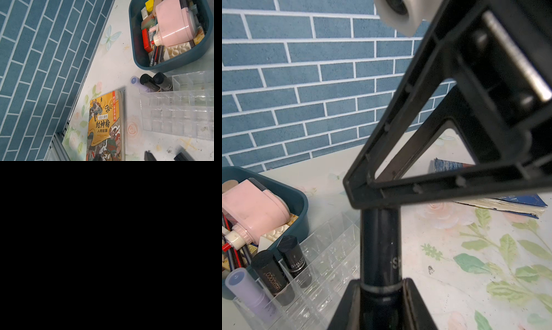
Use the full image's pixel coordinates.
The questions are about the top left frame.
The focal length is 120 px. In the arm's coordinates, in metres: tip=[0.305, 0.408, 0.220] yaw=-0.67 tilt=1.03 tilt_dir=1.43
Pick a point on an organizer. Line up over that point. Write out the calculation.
Organizer: pixel (188, 115)
Spot straight below the gripper: (188, 147)
Error right in the picture ≈ 0.011 m
Error up in the picture ≈ 0.057 m
Picture right, in the arm's axes = (cos(yaw), sin(yaw)) = (cos(-0.67), sin(-0.67)) = (0.784, -0.621)
Picture up, in the arm's axes = (-sin(yaw), cos(yaw)) = (0.621, 0.784)
Move = error right × picture right + error up × picture up = 0.011 × (0.784, -0.621) + 0.057 × (0.621, 0.784) = (0.044, 0.038) m
New position = tip + move = (0.305, 0.408) + (0.044, 0.038) = (0.349, 0.446) m
Length of the move = √(0.044² + 0.038²) = 0.058 m
Already lined up (within 0.02 m)? 0.058 ≥ 0.02, so no
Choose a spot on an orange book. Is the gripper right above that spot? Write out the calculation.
Orange book: pixel (105, 126)
Spot straight below the gripper: (188, 147)
Error right in the picture ≈ -0.224 m
Error up in the picture ≈ 0.047 m
Picture right, in the arm's axes = (cos(yaw), sin(yaw)) = (cos(-0.67), sin(-0.67)) = (0.784, -0.621)
Picture up, in the arm's axes = (-sin(yaw), cos(yaw)) = (0.621, 0.784)
Move = error right × picture right + error up × picture up = -0.224 × (0.784, -0.621) + 0.047 × (0.621, 0.784) = (-0.146, 0.176) m
New position = tip + move = (0.305, 0.408) + (-0.146, 0.176) = (0.159, 0.584) m
Length of the move = √((-0.146)² + 0.176²) = 0.229 m
Lined up (within 0.02 m)? 0.229 ≥ 0.02, so no
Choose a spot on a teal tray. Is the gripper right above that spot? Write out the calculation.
Teal tray: pixel (208, 31)
Spot straight below the gripper: (188, 147)
Error right in the picture ≈ 0.077 m
Error up in the picture ≈ 0.171 m
Picture right, in the arm's axes = (cos(yaw), sin(yaw)) = (cos(-0.67), sin(-0.67)) = (0.784, -0.621)
Picture up, in the arm's axes = (-sin(yaw), cos(yaw)) = (0.621, 0.784)
Move = error right × picture right + error up × picture up = 0.077 × (0.784, -0.621) + 0.171 × (0.621, 0.784) = (0.167, 0.086) m
New position = tip + move = (0.305, 0.408) + (0.167, 0.086) = (0.472, 0.494) m
Length of the move = √(0.167² + 0.086²) = 0.188 m
Lined up (within 0.02 m)? 0.188 ≥ 0.02, so no
